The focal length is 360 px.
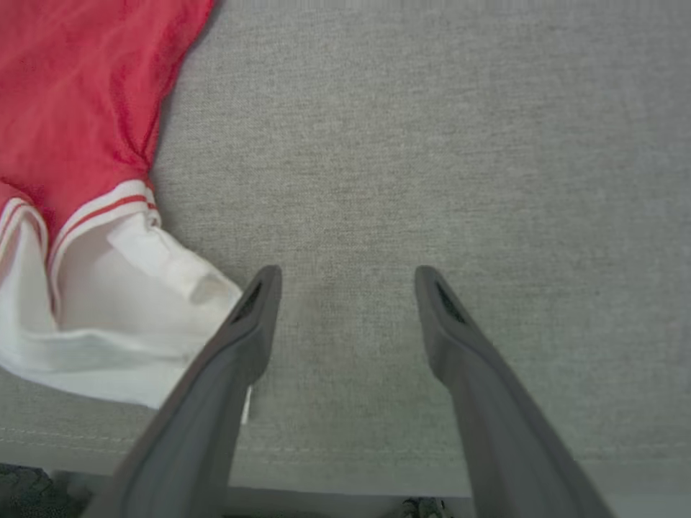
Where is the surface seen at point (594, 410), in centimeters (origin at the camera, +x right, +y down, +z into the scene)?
(8.7, 5.3, 12.2)

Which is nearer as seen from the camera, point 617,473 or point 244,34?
point 617,473

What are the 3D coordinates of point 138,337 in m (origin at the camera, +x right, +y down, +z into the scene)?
(-0.082, 0.031, 0.137)

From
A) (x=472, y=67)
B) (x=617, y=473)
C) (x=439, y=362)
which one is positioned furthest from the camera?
(x=472, y=67)

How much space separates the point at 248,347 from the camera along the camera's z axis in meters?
0.081

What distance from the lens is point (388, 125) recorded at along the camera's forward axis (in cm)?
14.4

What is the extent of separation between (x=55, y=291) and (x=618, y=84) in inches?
9.69

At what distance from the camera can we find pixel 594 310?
0.125m

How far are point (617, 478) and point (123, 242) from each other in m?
0.208

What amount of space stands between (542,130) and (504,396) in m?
0.114

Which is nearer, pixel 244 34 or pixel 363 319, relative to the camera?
pixel 363 319

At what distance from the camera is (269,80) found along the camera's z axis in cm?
15.4

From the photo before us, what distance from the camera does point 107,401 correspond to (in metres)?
0.146

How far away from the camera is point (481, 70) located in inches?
5.68

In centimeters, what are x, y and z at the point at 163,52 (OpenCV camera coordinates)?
(-8.4, -9.5, 15.7)

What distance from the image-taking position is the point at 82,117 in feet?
0.515

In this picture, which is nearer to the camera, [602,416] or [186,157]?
[602,416]

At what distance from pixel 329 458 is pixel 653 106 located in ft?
0.611

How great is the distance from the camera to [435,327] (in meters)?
0.086

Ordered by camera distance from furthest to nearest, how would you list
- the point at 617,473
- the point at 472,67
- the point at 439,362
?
the point at 472,67
the point at 617,473
the point at 439,362

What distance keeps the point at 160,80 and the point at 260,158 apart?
6.3 cm

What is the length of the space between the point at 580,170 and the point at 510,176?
26 mm

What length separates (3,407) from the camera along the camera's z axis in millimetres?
152
